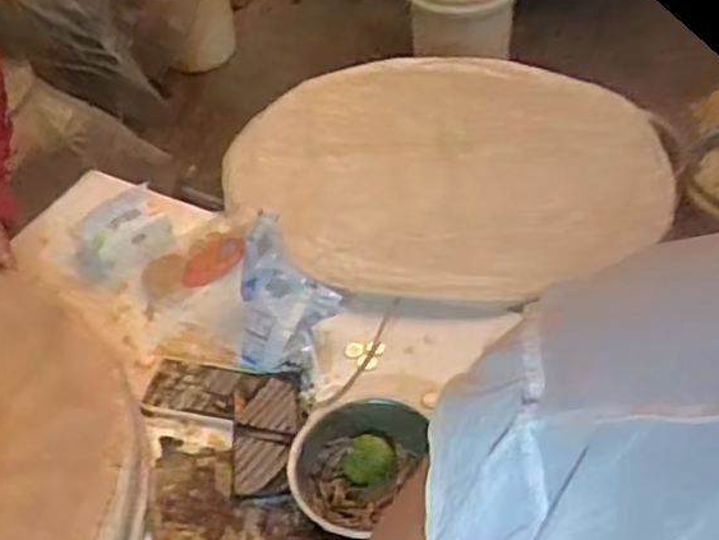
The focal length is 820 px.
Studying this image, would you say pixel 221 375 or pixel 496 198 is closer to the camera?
pixel 221 375

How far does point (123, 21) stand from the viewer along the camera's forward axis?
2.105 m

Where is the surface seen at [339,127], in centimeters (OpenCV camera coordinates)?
(-3.3, -23.4, 133.5)

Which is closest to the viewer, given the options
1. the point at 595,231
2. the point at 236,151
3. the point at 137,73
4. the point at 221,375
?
the point at 221,375

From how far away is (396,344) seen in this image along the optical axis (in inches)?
40.46

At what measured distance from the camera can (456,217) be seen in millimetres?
1166

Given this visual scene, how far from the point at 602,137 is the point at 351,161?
0.413m

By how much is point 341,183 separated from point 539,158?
31.9 cm

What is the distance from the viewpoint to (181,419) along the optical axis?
3.183 feet

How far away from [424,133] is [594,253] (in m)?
0.383

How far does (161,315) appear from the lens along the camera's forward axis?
108.5 centimetres

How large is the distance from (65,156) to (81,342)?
3.942 feet

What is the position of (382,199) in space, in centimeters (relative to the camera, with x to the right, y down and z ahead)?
(3.4, -10.4, 120.8)

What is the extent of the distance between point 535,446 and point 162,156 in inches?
85.80

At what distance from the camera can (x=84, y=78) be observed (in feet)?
6.951

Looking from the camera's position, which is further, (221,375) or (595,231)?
(595,231)

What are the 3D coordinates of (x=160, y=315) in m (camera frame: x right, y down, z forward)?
(-0.265, 0.061, 1.085)

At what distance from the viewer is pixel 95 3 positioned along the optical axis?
2000mm

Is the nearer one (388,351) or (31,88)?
(388,351)

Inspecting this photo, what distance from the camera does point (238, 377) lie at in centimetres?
99.6

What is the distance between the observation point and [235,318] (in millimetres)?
1062

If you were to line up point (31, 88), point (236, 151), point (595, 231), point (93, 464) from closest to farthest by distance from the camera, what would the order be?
point (93, 464) < point (595, 231) < point (236, 151) < point (31, 88)

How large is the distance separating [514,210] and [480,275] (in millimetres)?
160
